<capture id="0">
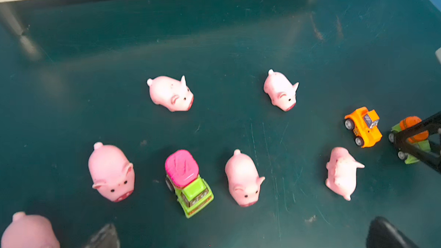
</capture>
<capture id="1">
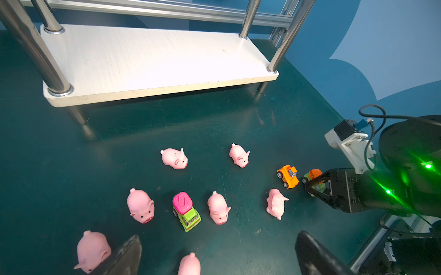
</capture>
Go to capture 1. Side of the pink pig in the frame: left.
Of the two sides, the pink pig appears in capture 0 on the left.
